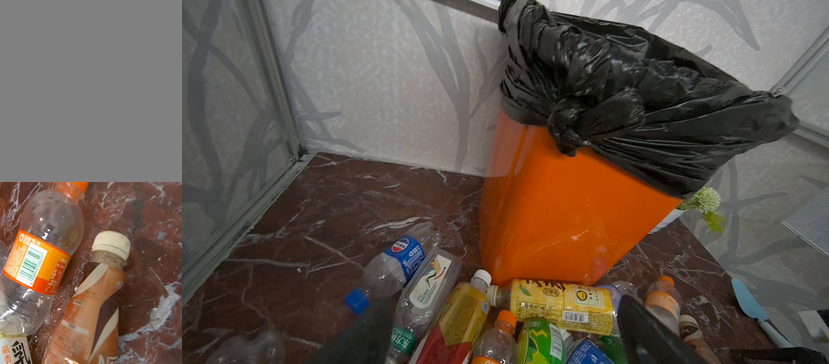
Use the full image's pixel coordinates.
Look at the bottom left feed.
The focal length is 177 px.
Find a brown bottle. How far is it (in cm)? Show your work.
Position in the image: (81, 345)
Edge pixels: (53, 331), (117, 348)
Apparent size = √((117 − 53)² + (348 − 331)²) = 66 px
Real size ≈ 5.0 cm
Depth = focal length × real size / apparent size = 177 × 5.0 / 66 = 13.4 cm
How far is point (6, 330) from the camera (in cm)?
17.3
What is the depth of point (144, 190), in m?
0.167
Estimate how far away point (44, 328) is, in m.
0.209
